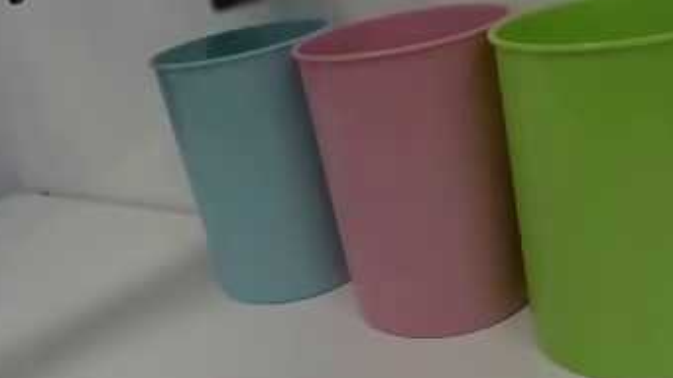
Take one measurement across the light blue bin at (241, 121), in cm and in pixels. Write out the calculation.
True size ≈ 24.0 cm
Edges: (236, 30), (263, 301)
Size in the image = √((263 − 236)² + (301 − 30)²) = 272 px
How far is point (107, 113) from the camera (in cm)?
92.0
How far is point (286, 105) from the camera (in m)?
0.576
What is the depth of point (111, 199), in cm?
99.8
